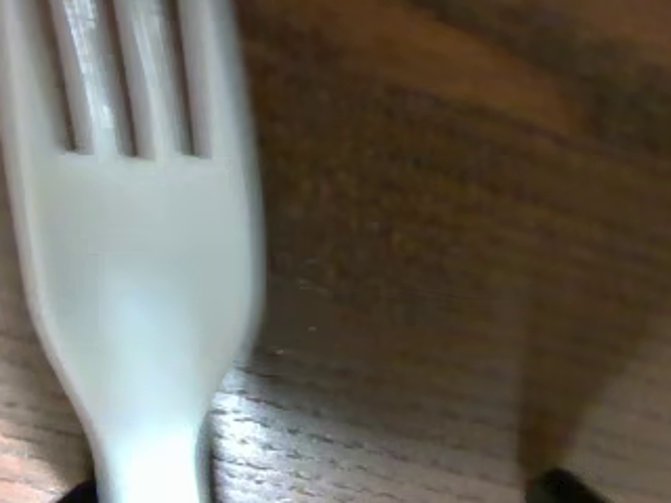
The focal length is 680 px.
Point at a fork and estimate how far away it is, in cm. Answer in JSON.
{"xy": [139, 223], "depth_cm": 7.7}
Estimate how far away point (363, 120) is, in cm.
7.7
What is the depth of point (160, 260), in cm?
7.9
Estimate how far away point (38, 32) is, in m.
0.070
